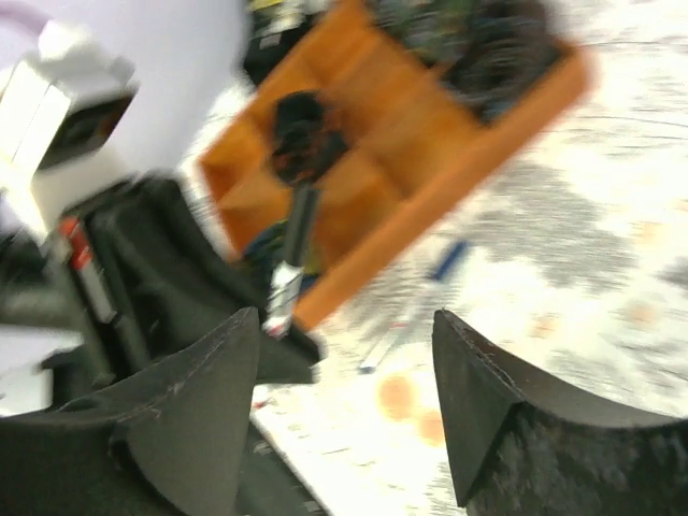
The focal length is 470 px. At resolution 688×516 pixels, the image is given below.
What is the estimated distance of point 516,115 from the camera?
13.69 inches

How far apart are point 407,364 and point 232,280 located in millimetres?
207

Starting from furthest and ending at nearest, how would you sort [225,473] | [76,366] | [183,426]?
1. [76,366]
2. [225,473]
3. [183,426]

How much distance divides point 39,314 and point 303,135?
0.298 m

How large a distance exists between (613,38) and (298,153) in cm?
28.5

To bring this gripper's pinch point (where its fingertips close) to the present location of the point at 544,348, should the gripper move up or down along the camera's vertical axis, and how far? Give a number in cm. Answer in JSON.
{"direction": "down", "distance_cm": 4.7}

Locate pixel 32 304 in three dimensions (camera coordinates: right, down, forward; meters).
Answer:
(-0.149, 0.022, 0.222)

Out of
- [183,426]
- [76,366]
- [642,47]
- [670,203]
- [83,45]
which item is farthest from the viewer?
[76,366]

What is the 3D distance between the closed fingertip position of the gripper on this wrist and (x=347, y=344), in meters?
0.285

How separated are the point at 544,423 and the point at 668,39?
402 millimetres

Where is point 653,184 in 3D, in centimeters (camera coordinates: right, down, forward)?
(21.8, -5.2, 32.5)

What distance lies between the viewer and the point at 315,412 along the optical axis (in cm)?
42.7

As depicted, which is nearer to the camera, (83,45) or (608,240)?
(83,45)

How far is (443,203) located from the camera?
0.389m

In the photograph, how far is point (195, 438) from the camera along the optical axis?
86mm

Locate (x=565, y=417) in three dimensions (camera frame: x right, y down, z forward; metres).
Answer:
(0.031, 0.022, 0.063)

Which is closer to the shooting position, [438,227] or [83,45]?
[83,45]

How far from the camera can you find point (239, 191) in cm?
50.7

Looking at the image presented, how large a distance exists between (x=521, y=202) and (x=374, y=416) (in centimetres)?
21.5

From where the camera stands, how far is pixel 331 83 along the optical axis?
53.0 cm

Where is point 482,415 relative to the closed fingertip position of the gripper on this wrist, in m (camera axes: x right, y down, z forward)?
(0.027, 0.012, -0.059)

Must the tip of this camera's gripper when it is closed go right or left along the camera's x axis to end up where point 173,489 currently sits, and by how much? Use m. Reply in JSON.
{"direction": "left", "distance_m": 0.028}

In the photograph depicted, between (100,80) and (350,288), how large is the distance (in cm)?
28.0

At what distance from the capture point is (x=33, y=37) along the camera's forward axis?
53.7 cm

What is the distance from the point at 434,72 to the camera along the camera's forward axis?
39.2 cm

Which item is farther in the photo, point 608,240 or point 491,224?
point 491,224

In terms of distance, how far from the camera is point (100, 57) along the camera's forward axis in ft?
0.629
